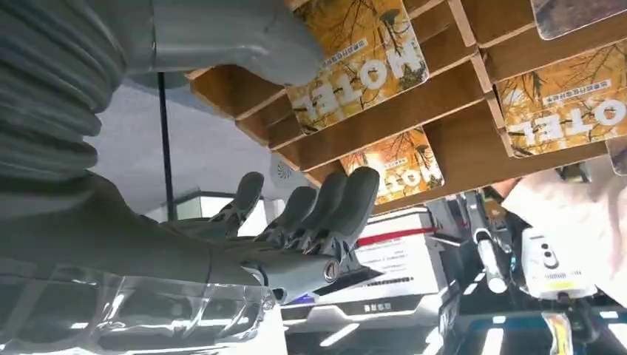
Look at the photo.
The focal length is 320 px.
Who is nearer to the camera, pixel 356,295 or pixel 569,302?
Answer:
pixel 569,302
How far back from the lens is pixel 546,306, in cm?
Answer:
~156cm
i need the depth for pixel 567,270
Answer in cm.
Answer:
~151cm
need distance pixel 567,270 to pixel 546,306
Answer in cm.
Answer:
~21cm
